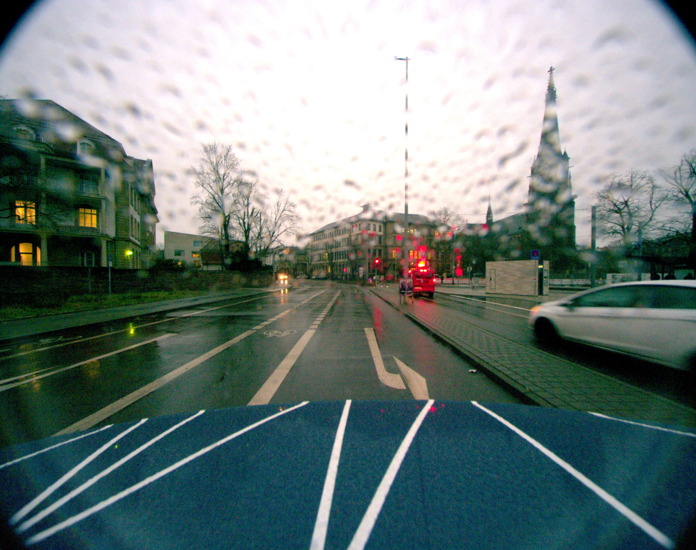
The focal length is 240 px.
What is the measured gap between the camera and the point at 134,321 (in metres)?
10.1

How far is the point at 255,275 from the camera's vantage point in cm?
3519

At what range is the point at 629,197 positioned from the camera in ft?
139

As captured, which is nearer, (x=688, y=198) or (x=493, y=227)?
(x=688, y=198)

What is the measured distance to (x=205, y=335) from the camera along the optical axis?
7.47 m

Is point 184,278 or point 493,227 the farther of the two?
point 493,227

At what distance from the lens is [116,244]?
101ft

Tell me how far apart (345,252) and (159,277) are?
50.8m

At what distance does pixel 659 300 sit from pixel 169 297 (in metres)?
22.5

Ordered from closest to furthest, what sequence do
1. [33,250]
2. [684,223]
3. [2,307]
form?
[2,307] < [33,250] < [684,223]

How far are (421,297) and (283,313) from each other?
10.8 m

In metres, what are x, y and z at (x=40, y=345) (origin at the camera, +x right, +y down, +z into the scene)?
(-8.39, 1.84, 6.63)

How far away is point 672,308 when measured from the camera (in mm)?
3372

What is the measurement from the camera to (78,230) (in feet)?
95.1

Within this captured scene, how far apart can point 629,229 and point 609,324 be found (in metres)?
62.6

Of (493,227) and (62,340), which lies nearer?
(62,340)

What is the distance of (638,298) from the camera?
3.84m

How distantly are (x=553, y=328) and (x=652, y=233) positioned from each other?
182 feet

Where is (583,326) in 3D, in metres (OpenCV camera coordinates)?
(4.28, 0.89, 4.47)

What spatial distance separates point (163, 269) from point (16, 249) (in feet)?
62.1

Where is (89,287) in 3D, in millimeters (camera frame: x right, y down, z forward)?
(-21948, 801, 20617)

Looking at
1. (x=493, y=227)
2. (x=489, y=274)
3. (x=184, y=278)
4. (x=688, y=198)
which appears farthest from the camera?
(x=493, y=227)

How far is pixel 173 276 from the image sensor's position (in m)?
25.0
